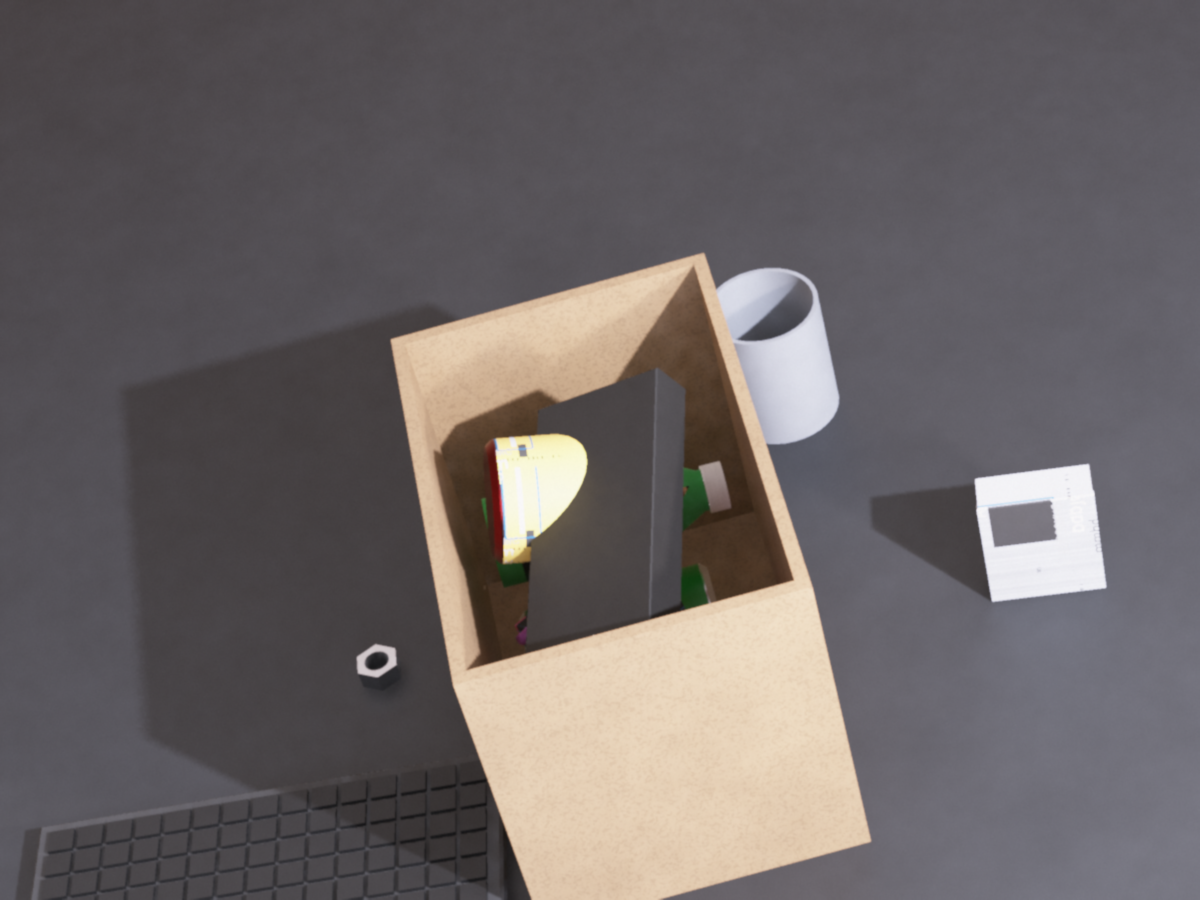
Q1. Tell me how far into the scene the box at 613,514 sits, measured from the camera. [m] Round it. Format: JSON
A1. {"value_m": 1.6}

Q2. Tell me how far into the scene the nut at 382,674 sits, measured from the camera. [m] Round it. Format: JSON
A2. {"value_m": 1.8}

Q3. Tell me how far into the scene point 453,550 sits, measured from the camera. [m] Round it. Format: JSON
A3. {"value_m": 1.7}

